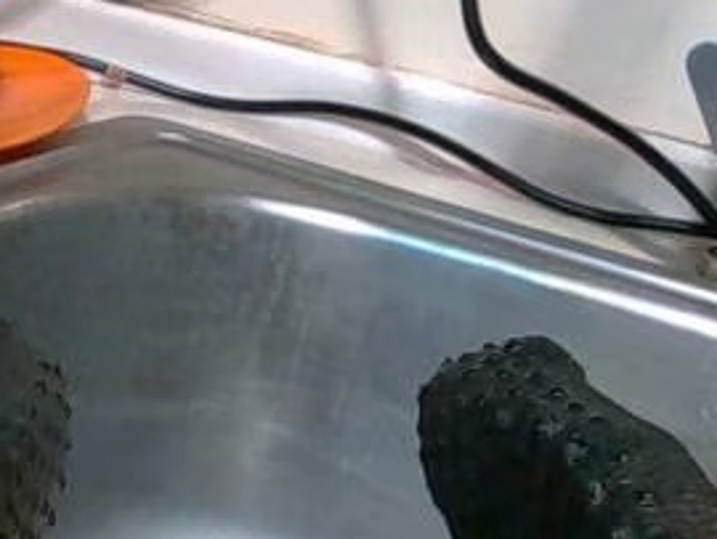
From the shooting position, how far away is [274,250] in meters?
0.410

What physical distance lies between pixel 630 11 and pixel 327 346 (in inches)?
7.87

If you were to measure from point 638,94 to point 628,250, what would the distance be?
0.080 metres

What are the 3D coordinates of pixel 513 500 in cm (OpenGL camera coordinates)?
(1.2, -1.9, -8.9)

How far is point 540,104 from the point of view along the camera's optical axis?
50.3 centimetres

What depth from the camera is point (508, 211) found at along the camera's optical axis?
1.519 ft

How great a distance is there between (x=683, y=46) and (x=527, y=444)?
426 millimetres

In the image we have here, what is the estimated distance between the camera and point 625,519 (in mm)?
74

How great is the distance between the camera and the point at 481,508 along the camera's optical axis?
0.094m

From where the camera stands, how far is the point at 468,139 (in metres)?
0.503

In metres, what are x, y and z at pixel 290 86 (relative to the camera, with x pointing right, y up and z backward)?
(-0.034, 0.090, -0.525)

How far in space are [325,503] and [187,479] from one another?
5.7 centimetres

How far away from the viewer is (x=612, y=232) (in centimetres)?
46.6

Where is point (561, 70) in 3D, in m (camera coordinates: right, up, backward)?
(0.089, 0.089, -0.498)

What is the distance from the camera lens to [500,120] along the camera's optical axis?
0.501 metres

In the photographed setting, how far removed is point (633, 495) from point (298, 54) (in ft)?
1.547

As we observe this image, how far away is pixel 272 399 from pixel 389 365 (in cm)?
4.8

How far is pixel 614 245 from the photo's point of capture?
455 mm
